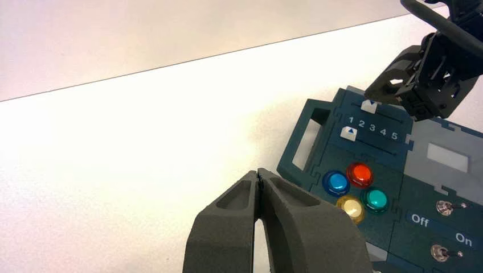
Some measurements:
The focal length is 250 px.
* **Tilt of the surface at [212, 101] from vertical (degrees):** 90
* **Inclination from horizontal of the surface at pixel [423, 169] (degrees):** 1
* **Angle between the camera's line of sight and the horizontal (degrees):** 63
